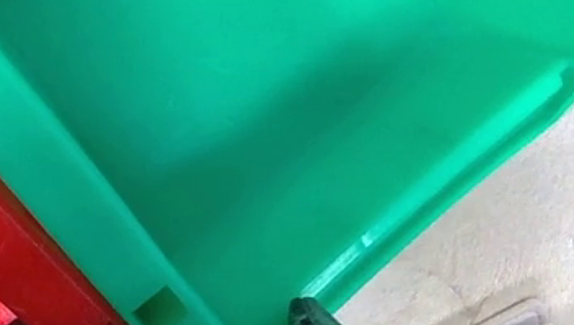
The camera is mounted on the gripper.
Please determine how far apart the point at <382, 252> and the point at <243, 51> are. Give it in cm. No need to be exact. It comes to 6 centimeters.
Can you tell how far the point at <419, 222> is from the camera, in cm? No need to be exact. Somewhere near 15 centimeters.
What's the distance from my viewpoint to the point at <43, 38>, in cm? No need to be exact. That's 16 centimeters.
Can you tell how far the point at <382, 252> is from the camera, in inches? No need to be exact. It's roughly 6 inches from the lens.
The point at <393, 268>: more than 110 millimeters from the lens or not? Yes.
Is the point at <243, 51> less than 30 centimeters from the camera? Yes.
